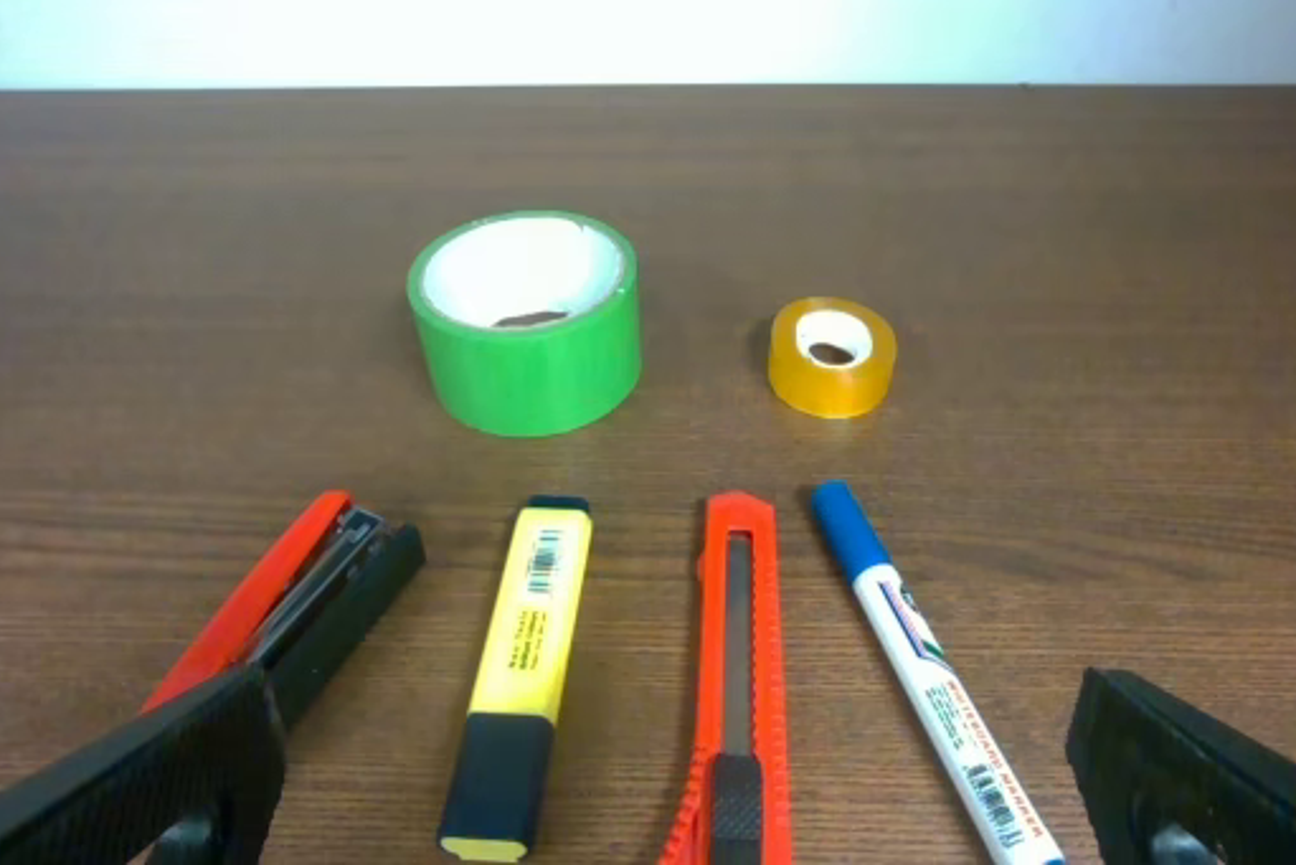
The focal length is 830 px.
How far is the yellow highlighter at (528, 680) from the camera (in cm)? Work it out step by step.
Physical span ≈ 2.6 cm
Endpoints: (477, 669), (564, 689)
Span in pixels = sqrt((564 - 477)^2 + (689 - 669)^2) = 89 px
Depth = focal length * physical span / span in pixels = 830 * 2.6 / 89 = 24.2 cm
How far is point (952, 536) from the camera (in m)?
0.289
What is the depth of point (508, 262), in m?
0.362
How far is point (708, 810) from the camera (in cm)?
21.3
